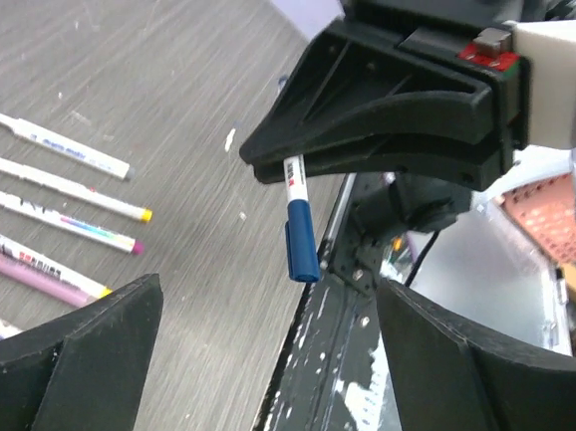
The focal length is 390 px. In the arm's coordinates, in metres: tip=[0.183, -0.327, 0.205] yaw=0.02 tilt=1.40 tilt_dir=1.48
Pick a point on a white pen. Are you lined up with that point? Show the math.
White pen: pixel (22, 128)
Where the gripper would land if lowered vertically: (130, 361)
Offset right in the picture ~ -0.115 m
Offset up in the picture ~ 0.159 m
Picture right, in the arm's axes = (cos(yaw), sin(yaw)) = (cos(0.02), sin(0.02)) = (1.000, 0.020)
Picture up, in the arm's axes = (-sin(yaw), cos(yaw)) = (-0.020, 1.000)
Move = offset right * picture right + offset up * picture up = -0.115 * (1.000, 0.020) + 0.159 * (-0.020, 1.000) = (-0.118, 0.157) m
Goal = tip + move = (0.183, -0.327) + (-0.118, 0.157) = (0.065, -0.170) m
Length of the move = sqrt((-0.118)**2 + 0.157**2) = 0.196 m
Lined up (within 0.02 m)? 0.196 >= 0.02, so no
